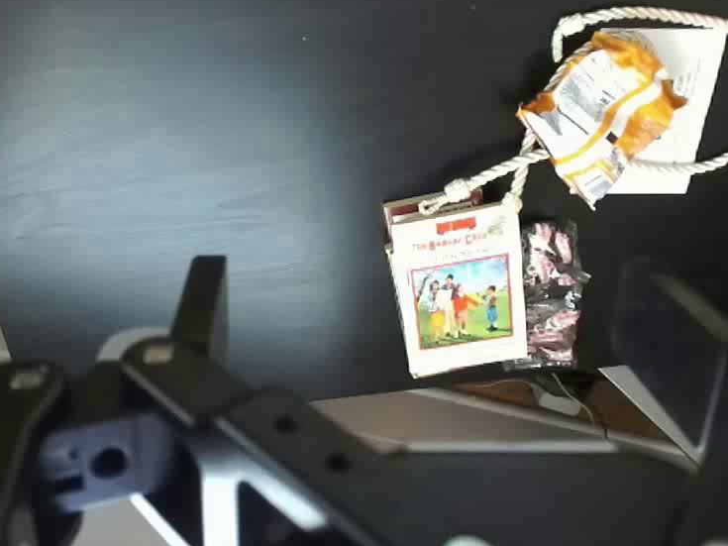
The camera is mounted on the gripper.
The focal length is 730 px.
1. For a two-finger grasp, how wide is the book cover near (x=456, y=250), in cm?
About 13.4 cm
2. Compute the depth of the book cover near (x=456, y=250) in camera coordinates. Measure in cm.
About 77.2 cm
